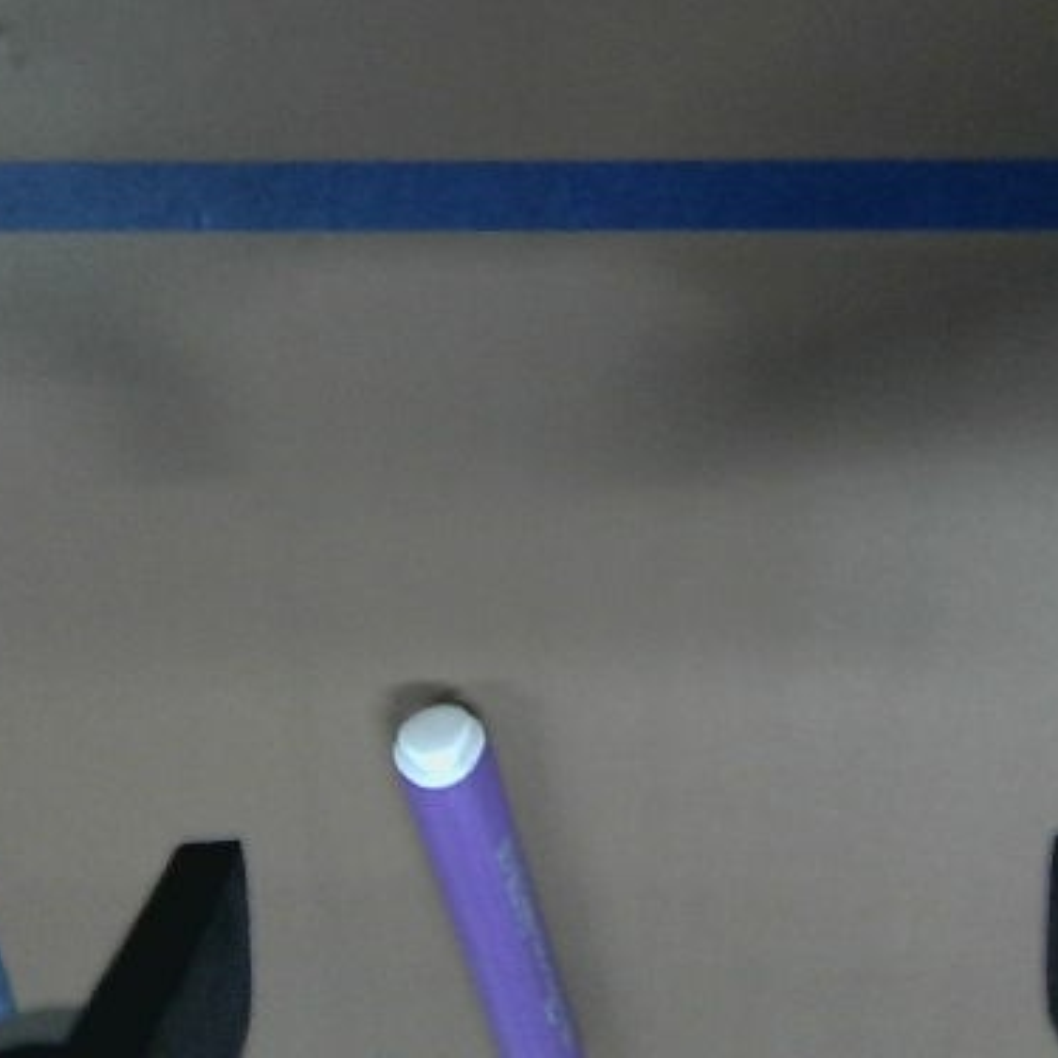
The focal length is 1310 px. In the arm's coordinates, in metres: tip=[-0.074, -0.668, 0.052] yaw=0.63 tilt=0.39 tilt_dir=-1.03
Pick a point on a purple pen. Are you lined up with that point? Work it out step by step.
Purple pen: pixel (452, 791)
Going straight down, the gripper lands at: (641, 592)
Error right in the image ≈ -0.030 m
Error up in the image ≈ -0.031 m
Image right, in the arm's axes = (cos(yaw), sin(yaw)) = (cos(0.63), sin(0.63)) = (0.808, 0.589)
Image up, in the arm's axes = (-sin(yaw), cos(yaw)) = (-0.589, 0.808)
Move = error right × image right + error up × image up = -0.030 × (0.808, 0.589) + (-0.031) × (-0.589, 0.808) = (-0.006, -0.043) m
New position = tip + move = (-0.074, -0.668) + (-0.006, -0.043) = (-0.080, -0.711) m
Length of the move = √((-0.006)² + (-0.043)²) = 0.043 m
Lined up (within 0.02 m)? 0.043 ≥ 0.02, so no
